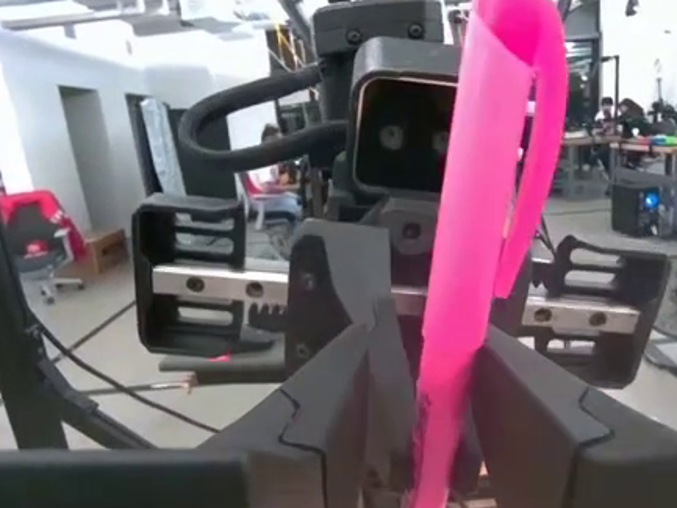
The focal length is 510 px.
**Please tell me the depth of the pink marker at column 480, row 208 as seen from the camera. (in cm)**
9.0 centimetres

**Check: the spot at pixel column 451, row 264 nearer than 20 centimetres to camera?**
yes

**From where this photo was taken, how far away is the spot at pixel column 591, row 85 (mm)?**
5593 millimetres

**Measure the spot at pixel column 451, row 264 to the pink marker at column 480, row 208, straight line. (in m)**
0.012 metres

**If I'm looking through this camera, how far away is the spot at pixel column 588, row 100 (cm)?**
563.6 centimetres

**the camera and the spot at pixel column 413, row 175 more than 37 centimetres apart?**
no

